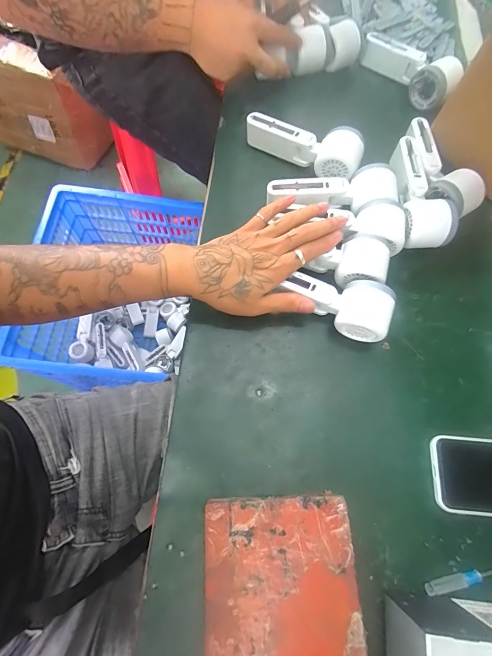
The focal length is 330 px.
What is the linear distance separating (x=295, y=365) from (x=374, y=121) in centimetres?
47.8

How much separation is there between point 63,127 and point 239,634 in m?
1.53

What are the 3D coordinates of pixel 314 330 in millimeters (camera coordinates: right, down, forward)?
(83, 3, 409)

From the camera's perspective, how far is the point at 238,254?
354 millimetres

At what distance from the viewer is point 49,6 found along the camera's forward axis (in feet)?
1.38

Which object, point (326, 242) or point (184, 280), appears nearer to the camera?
point (184, 280)

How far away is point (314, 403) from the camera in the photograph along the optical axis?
377 millimetres

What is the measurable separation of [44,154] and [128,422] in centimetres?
137.0

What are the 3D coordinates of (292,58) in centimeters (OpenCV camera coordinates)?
(7.0, -41.2, 51.2)

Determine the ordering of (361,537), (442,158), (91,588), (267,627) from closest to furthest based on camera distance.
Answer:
(267,627)
(361,537)
(91,588)
(442,158)

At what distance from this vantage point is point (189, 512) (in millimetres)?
336

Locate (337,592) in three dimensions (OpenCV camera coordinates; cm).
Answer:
(7.8, 22.5, 28.4)

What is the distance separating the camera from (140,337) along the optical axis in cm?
116.6

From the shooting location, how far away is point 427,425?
1.216 ft

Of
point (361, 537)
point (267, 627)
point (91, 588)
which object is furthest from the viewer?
point (91, 588)

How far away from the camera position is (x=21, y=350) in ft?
2.53

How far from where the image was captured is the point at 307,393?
381 millimetres

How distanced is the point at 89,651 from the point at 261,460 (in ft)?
1.10

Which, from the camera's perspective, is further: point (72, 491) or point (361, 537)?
point (72, 491)

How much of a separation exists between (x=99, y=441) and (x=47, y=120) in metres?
1.25

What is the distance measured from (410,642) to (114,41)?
742mm

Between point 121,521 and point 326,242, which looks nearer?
point 326,242

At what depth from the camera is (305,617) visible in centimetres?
27.8
